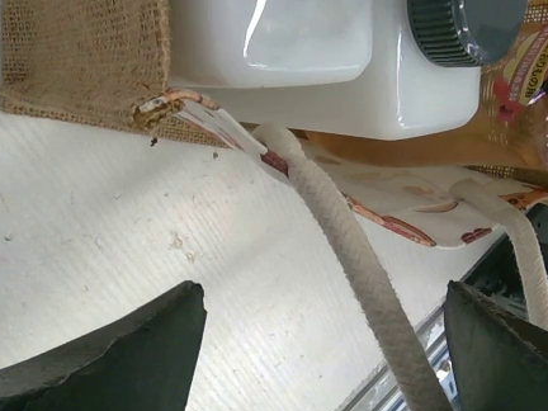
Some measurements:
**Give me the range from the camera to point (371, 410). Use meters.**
Its depth is about 0.414 m.

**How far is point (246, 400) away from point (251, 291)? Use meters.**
Around 0.078 m.

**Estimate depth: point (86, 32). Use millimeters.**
About 151 mm.

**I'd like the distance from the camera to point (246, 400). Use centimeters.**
33.3 cm.

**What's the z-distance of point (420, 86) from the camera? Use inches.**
Its depth is about 5.3 in.

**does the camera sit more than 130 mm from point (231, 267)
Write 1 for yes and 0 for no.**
1

